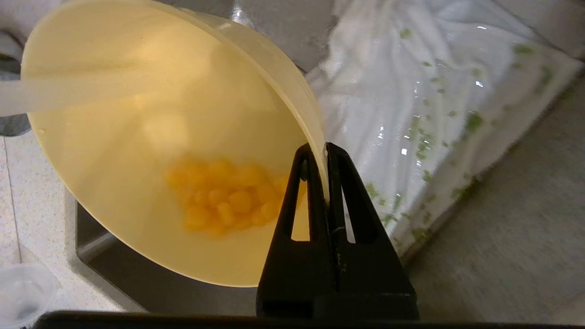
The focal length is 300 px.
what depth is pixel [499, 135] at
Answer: Depth: 0.315m.
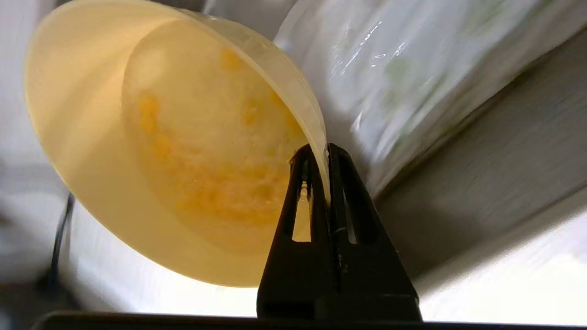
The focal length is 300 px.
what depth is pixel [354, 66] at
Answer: Depth: 0.356m.
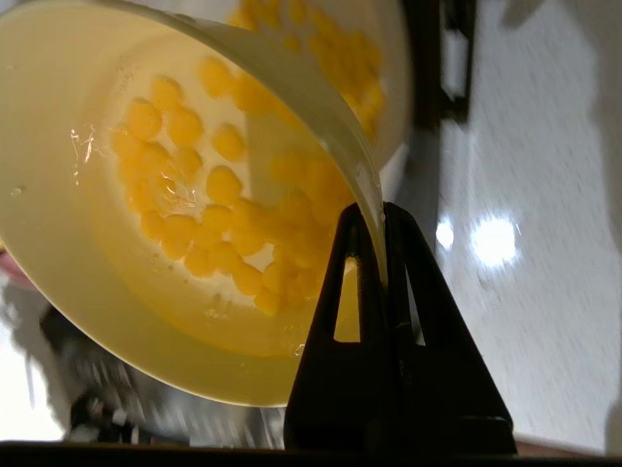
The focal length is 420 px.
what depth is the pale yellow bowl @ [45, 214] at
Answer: Depth: 0.178m.
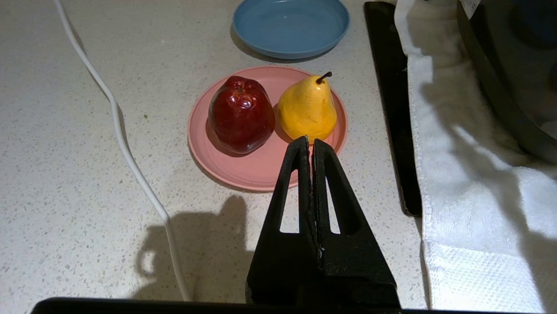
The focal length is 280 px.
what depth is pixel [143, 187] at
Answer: Depth: 0.338m.
